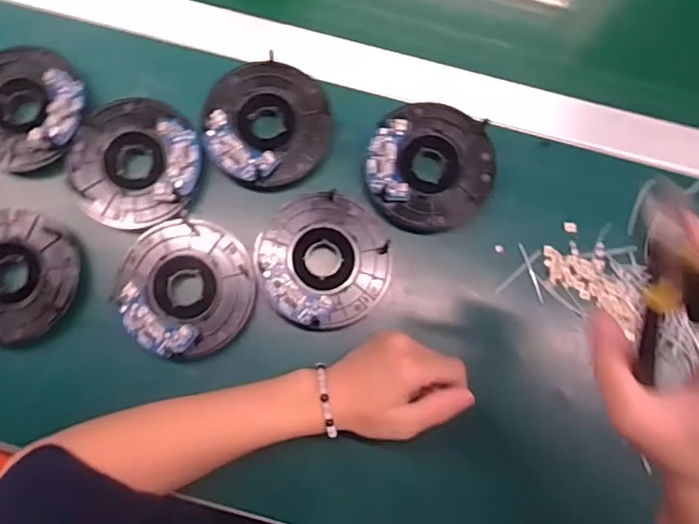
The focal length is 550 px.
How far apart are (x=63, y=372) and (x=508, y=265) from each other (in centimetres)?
41.5

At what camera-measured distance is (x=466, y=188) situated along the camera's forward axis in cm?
44.3

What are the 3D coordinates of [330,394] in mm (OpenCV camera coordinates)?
(-14, 91, 379)

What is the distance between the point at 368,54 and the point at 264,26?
0.328 feet

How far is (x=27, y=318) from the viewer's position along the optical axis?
40.4 cm

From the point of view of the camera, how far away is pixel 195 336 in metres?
0.401

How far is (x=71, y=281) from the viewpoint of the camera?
0.407 metres

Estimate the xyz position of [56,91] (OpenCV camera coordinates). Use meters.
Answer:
(-0.229, -0.133, 0.419)

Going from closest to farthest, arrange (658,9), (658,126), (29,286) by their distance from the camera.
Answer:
(29,286) → (658,126) → (658,9)

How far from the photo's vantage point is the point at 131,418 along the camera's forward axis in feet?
1.304

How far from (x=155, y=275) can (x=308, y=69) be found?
0.234 meters

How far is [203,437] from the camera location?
40.5 centimetres

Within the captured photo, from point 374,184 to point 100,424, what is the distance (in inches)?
10.47

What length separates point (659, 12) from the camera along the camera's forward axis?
83.8 cm

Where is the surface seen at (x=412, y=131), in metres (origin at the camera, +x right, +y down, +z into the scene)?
(0.050, -0.105, 0.446)

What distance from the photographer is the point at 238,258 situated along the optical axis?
0.419 meters

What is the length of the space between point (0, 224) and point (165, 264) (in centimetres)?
13.1

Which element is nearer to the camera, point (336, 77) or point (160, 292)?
point (160, 292)

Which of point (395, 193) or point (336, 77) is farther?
point (336, 77)

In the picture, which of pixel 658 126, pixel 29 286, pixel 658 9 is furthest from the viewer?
pixel 658 9

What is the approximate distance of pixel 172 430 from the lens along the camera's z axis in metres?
0.400

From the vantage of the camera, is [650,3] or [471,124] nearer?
[471,124]

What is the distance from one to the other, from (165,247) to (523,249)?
0.928ft
